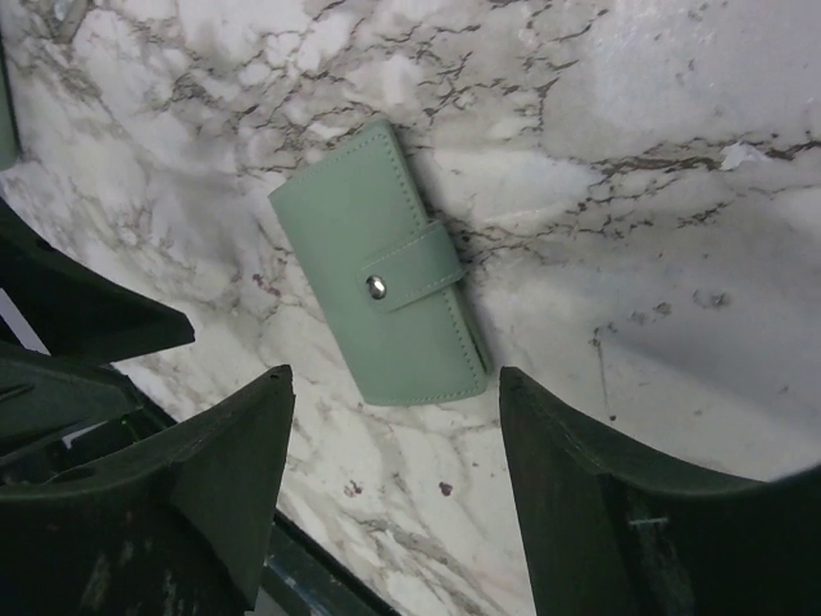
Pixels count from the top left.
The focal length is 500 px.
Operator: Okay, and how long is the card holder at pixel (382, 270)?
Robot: 10.7 cm
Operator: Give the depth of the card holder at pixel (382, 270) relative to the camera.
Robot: 18.9 cm
